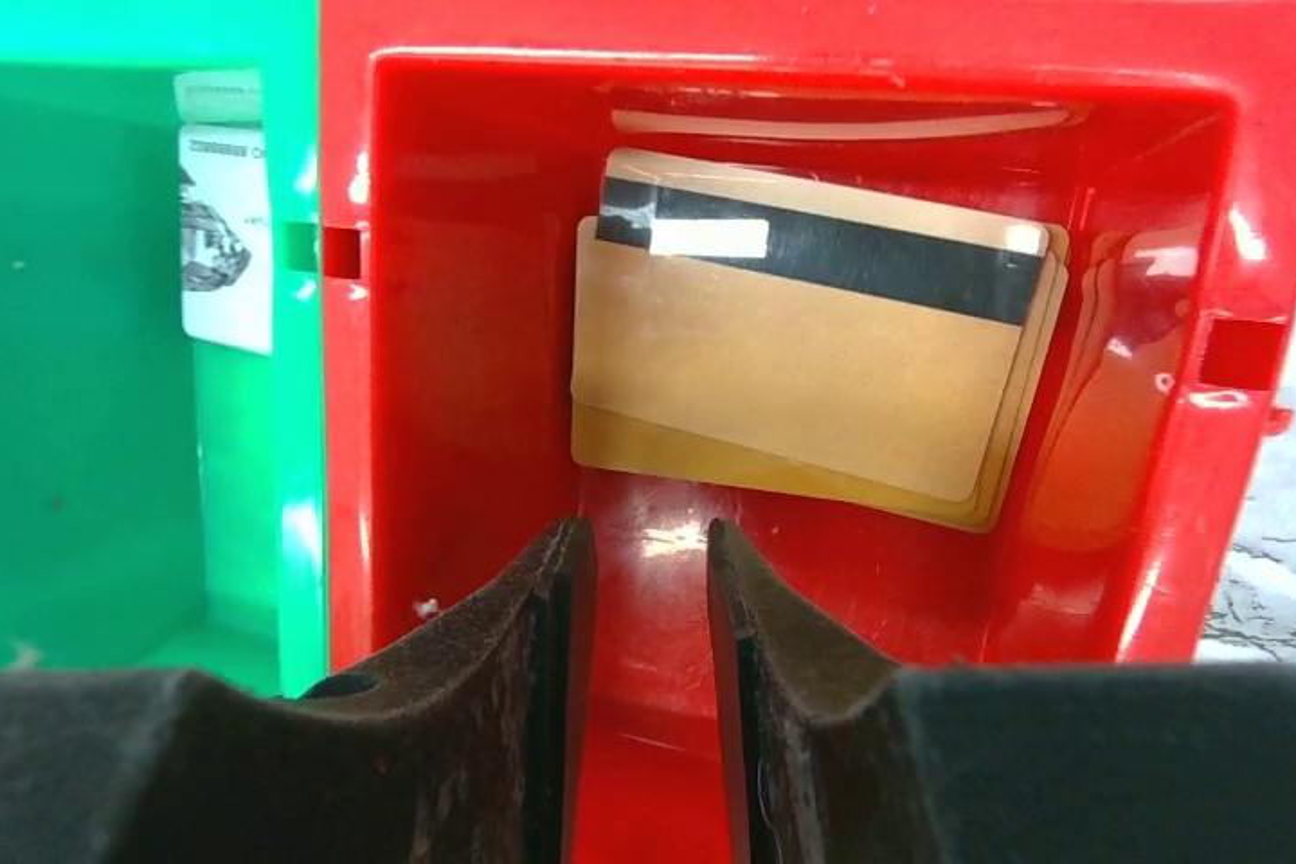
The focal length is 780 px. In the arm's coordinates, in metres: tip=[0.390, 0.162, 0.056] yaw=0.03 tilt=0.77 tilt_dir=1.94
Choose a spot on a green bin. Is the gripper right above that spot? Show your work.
Green bin: at (117, 499)
Going straight down, the gripper lands at: (700, 494)
Offset right in the image ~ -0.152 m
Offset up in the image ~ -0.004 m
Image right, in the arm's axes = (cos(yaw), sin(yaw)) = (cos(0.03), sin(0.03)) = (1.000, 0.030)
Image up, in the arm's axes = (-sin(yaw), cos(yaw)) = (-0.030, 1.000)
Move = offset right * image right + offset up * image up = -0.152 * (1.000, 0.030) + (-0.004) * (-0.030, 1.000) = (-0.152, -0.009) m
Goal = tip + move = (0.390, 0.162) + (-0.152, -0.009) = (0.238, 0.153) m
Distance to move = sqrt((-0.152)**2 + (-0.009)**2) = 0.152 m
Lined up (within 0.02 m)? 0.152 >= 0.02, so no
